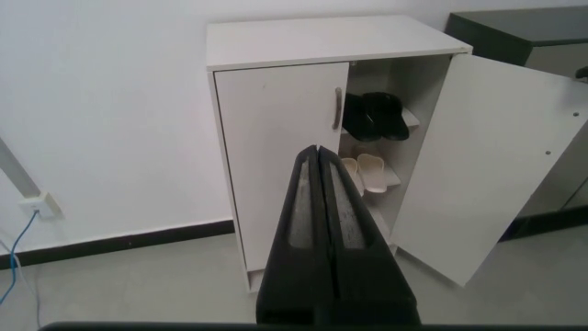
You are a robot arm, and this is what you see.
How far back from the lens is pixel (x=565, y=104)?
Looks like 0.487 metres.
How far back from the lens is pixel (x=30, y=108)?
Looks like 0.701 metres.
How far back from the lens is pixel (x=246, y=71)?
Looks like 0.477 metres.
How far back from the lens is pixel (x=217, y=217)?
Looks like 1.068 metres.
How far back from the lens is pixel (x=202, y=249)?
Looks like 1.058 metres.
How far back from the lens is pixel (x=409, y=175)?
Looks like 0.800 metres.
